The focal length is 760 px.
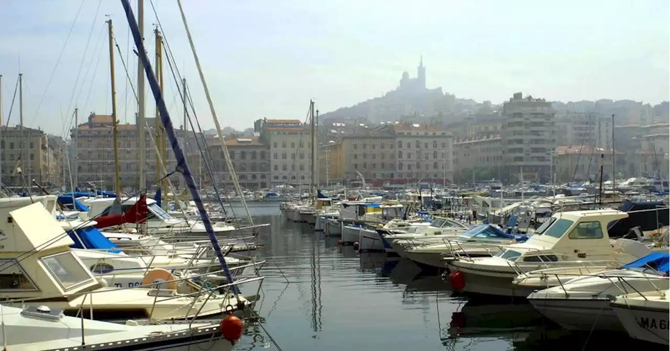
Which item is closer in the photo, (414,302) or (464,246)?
(414,302)

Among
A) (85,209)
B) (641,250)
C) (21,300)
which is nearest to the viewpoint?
(21,300)

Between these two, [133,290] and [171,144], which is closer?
[171,144]

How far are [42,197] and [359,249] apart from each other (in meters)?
22.5

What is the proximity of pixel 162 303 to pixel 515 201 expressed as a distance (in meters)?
42.8

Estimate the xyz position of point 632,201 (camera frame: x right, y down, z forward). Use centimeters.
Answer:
(1363, 121, 3466)

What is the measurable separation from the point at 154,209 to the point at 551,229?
62.4 ft

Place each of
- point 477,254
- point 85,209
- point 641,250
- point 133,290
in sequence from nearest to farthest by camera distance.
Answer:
point 133,290 < point 641,250 < point 477,254 < point 85,209

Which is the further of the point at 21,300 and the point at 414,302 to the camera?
the point at 414,302

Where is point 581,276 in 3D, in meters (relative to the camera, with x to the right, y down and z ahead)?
(5.97, 2.44, 18.36)

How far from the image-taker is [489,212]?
4828 cm

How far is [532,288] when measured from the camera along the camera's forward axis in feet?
66.7

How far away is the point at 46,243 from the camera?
46.4ft

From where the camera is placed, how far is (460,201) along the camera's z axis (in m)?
60.9

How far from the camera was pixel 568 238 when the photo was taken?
21.7m

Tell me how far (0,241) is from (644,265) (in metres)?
14.7

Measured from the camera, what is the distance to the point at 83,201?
38.4m

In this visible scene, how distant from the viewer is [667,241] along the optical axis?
24.4m

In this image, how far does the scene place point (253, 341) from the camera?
58.1 ft

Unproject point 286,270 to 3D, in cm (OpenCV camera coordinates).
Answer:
(-207, 400, 3203)

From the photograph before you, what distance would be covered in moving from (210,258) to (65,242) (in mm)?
9401

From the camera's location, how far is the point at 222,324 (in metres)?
12.3

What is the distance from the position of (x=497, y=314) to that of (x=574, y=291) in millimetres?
3842
